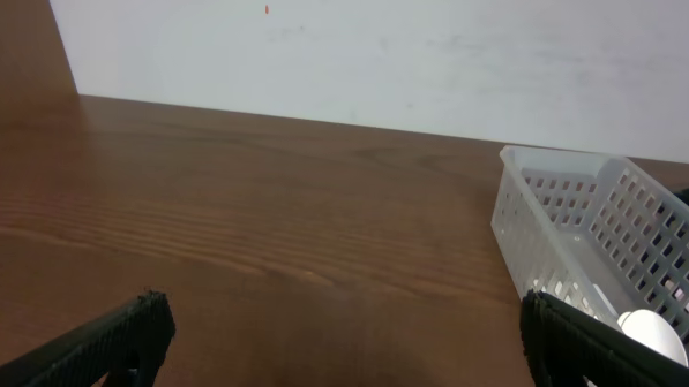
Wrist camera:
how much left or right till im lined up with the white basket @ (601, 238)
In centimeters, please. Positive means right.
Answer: +26.7
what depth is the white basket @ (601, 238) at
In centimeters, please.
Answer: 38.2
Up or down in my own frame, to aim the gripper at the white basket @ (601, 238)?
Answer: down
